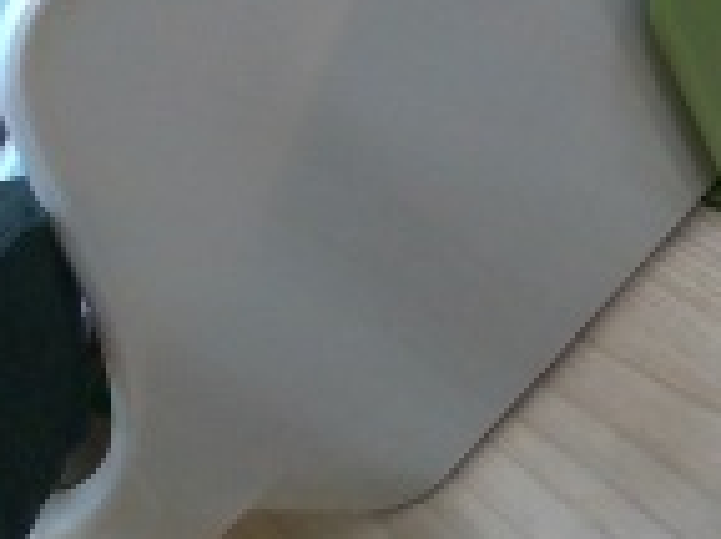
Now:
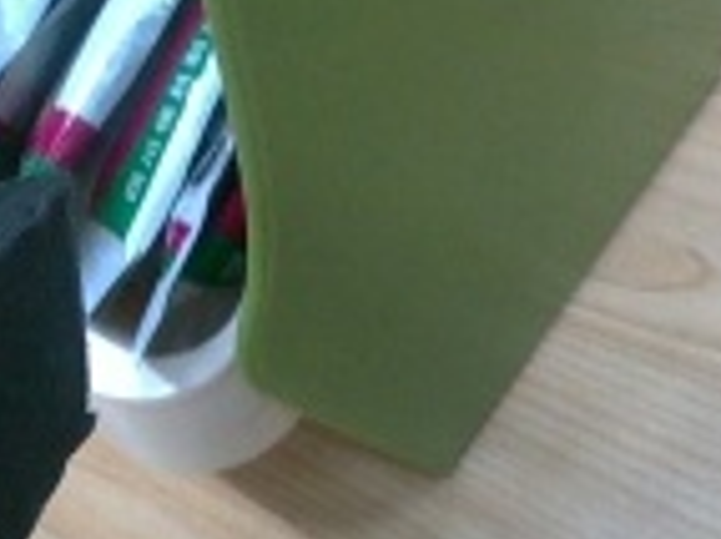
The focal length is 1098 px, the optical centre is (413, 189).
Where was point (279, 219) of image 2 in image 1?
out of view
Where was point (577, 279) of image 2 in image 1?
out of view
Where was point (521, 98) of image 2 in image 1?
out of view
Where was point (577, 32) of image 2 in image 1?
out of view
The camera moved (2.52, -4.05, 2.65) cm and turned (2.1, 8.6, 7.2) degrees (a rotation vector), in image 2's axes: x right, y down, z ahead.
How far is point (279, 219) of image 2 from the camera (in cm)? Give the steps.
In image 1: out of view, so can't triangulate
Depth by eye ≈ 11.5 cm
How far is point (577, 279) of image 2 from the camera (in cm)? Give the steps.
In image 1: out of view, so can't triangulate
Depth by eye ≈ 20.2 cm
